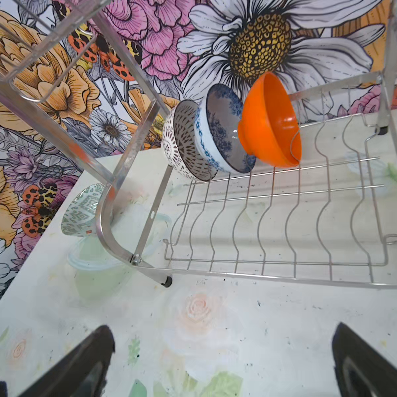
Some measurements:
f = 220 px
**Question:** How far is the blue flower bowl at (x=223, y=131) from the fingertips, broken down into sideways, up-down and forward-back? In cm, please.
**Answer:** Go 0.7 cm to the right, 3.3 cm up and 31.1 cm forward.

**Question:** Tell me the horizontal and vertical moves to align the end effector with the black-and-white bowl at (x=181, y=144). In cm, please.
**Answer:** Approximately 5.1 cm to the left and 2.5 cm up.

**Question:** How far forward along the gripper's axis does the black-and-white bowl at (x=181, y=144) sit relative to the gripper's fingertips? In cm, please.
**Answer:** Around 25.2 cm to go.

